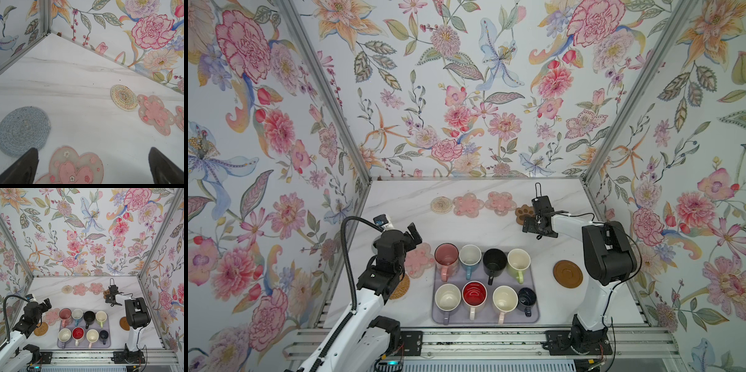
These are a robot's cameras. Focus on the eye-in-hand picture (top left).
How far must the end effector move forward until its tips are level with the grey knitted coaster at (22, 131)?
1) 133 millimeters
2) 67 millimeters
1
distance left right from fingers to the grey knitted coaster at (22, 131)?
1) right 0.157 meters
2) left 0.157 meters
2
